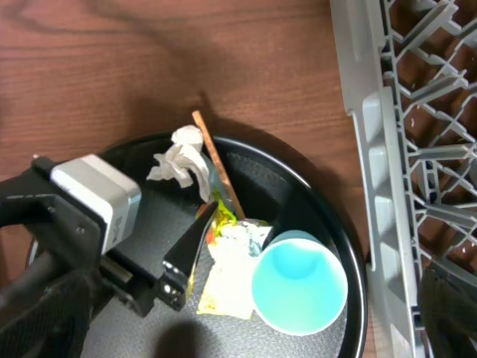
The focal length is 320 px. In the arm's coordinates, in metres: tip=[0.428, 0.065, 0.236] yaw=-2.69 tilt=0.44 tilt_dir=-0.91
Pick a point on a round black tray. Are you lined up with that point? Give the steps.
Round black tray: at (280, 200)
Where the gripper would land: (277, 212)
Error right in the picture ≈ 0.003 m
Error up in the picture ≈ 0.012 m
Picture right, in the arm's axes = (cos(yaw), sin(yaw)) = (cos(-2.69), sin(-2.69)) = (-0.900, -0.436)
Picture up, in the arm's axes = (-sin(yaw), cos(yaw)) = (0.436, -0.900)
Move = error right * picture right + error up * picture up = 0.003 * (-0.900, -0.436) + 0.012 * (0.436, -0.900) = (0.003, -0.012) m
Goal = tip + move = (0.428, 0.065) + (0.003, -0.012) = (0.431, 0.053) m
Length of the move = sqrt(0.003^2 + (-0.012)^2) = 0.012 m
Lined up (within 0.02 m)? 0.012 < 0.02, so yes
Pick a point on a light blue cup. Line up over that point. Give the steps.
Light blue cup: at (300, 282)
Where the gripper would land: (277, 212)
Error right in the picture ≈ 0.024 m
Error up in the picture ≈ -0.067 m
Picture right, in the arm's axes = (cos(yaw), sin(yaw)) = (cos(-2.69), sin(-2.69)) = (-0.900, -0.436)
Picture up, in the arm's axes = (-sin(yaw), cos(yaw)) = (0.436, -0.900)
Move = error right * picture right + error up * picture up = 0.024 * (-0.900, -0.436) + (-0.067) * (0.436, -0.900) = (-0.051, 0.050) m
Goal = tip + move = (0.428, 0.065) + (-0.051, 0.050) = (0.377, 0.115) m
Length of the move = sqrt((-0.051)^2 + 0.050^2) = 0.071 m
Lined up before the move (within 0.02 m)? 0.071 >= 0.02, so no
